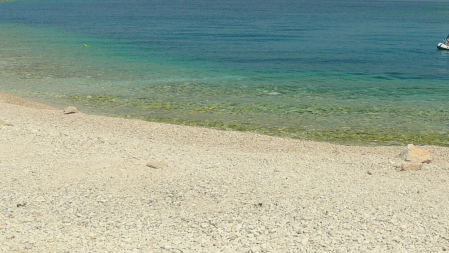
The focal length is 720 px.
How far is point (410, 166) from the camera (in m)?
11.84
